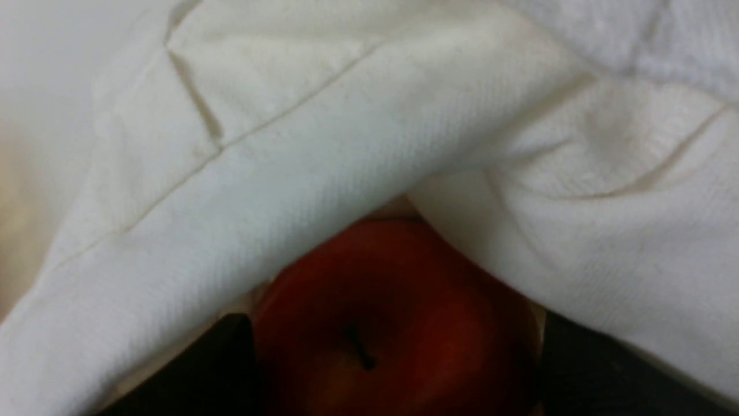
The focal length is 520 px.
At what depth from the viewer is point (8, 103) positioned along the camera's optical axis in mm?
234

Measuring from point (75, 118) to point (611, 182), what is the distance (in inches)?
8.73

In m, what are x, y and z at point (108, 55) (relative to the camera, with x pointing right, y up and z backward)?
(-0.121, 0.072, -0.234)

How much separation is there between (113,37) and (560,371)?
0.23 metres

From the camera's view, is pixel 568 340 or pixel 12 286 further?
pixel 12 286

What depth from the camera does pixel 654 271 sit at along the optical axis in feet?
0.30

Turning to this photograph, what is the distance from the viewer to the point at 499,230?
0.338 feet

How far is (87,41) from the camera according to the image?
0.784 ft

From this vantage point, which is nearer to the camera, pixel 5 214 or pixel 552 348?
pixel 552 348

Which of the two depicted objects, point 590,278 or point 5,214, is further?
point 5,214

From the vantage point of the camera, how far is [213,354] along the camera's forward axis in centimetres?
9.7

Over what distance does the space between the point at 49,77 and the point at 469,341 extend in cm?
22.8

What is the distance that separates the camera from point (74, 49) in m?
0.24

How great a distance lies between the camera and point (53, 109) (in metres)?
0.23

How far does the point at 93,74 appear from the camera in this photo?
9.15 inches

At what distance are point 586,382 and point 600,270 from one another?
2.1cm

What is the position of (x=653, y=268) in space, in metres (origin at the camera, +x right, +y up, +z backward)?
(0.047, -0.009, -0.092)

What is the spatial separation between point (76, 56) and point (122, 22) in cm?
2.6

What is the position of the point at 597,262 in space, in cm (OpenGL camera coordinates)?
(3.9, -0.8, -9.4)

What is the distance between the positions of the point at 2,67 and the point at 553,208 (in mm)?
261

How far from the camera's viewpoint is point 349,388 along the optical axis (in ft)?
0.37
